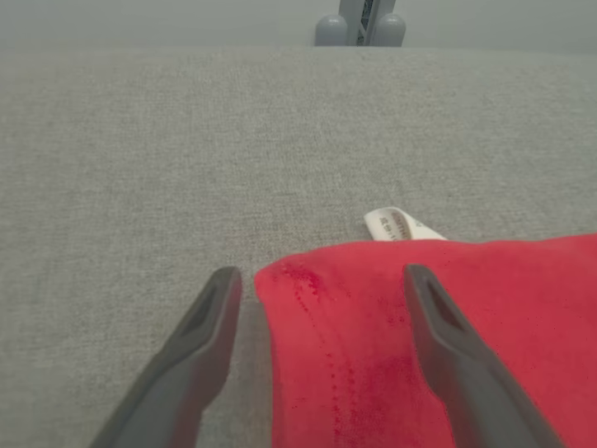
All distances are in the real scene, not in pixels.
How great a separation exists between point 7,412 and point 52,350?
0.71 inches

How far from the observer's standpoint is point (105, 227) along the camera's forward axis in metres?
0.145

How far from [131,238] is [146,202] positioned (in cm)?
1.7

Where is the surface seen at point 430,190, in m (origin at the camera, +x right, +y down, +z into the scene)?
(0.056, -0.014, 0.169)

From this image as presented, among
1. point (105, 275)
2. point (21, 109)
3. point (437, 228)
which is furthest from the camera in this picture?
point (21, 109)

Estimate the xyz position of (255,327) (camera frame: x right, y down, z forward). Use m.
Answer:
(-0.013, 0.032, 0.124)

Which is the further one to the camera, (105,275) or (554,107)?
(554,107)

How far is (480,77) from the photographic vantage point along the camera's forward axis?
0.236 m

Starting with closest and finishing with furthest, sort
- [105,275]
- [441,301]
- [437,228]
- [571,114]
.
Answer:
[441,301]
[105,275]
[437,228]
[571,114]

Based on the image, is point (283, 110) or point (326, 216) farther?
point (283, 110)

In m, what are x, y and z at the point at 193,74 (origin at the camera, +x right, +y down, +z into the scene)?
(-0.052, -0.074, 0.209)

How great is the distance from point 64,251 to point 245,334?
67 mm

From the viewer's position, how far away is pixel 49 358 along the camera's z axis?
0.115 m

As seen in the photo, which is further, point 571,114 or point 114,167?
point 571,114

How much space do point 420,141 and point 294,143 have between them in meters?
0.060

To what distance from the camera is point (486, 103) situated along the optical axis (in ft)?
0.713

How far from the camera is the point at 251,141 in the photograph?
179 millimetres

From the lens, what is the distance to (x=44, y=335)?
0.119 m

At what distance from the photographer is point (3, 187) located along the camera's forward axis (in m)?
0.152

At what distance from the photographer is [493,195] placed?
0.171 meters

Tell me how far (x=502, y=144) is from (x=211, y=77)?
0.148 meters

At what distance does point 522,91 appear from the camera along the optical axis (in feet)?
0.752
